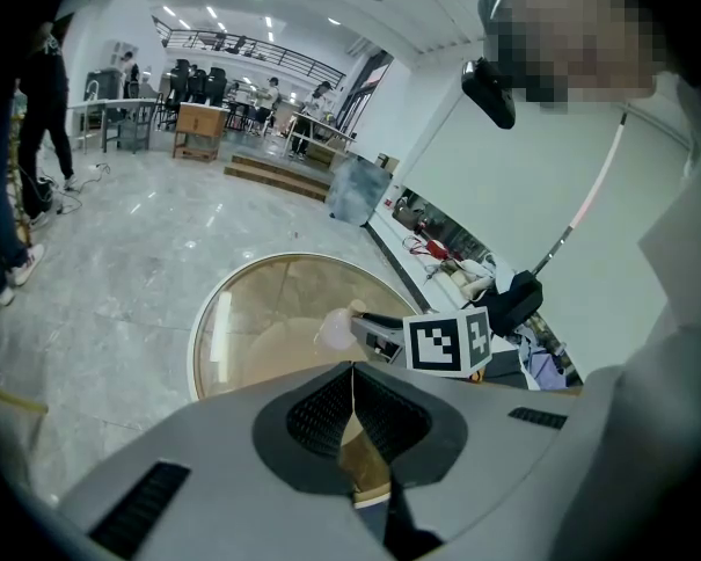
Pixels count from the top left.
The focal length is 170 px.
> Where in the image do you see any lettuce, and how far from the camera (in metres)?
I don't see any lettuce in this image.
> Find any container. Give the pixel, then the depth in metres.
(338, 326), 0.32m
